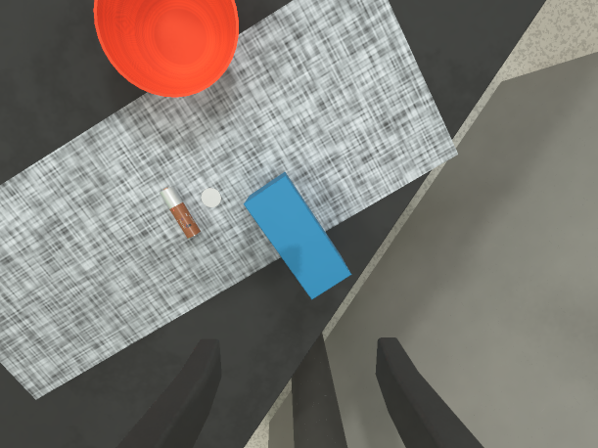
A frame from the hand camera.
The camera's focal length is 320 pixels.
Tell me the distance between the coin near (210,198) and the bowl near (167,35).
18.8cm
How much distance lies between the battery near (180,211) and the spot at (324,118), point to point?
20.9cm
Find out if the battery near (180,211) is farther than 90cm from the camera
no
